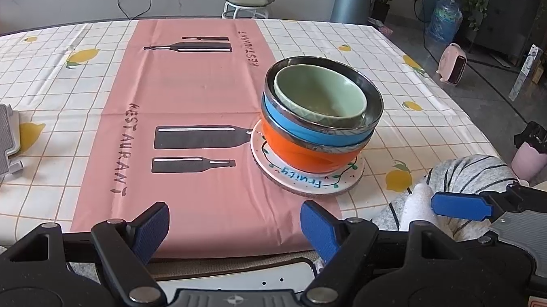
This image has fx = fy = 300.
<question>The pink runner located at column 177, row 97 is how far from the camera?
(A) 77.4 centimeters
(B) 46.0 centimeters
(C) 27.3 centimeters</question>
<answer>(B)</answer>
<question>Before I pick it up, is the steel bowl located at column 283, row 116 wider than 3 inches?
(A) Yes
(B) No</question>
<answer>(A)</answer>
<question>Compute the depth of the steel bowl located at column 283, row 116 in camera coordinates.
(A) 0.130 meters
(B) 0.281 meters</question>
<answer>(B)</answer>
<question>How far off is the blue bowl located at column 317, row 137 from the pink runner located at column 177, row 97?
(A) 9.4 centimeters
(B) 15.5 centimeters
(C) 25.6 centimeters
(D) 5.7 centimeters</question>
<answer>(C)</answer>
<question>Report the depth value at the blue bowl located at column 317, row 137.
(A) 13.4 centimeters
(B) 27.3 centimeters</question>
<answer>(B)</answer>
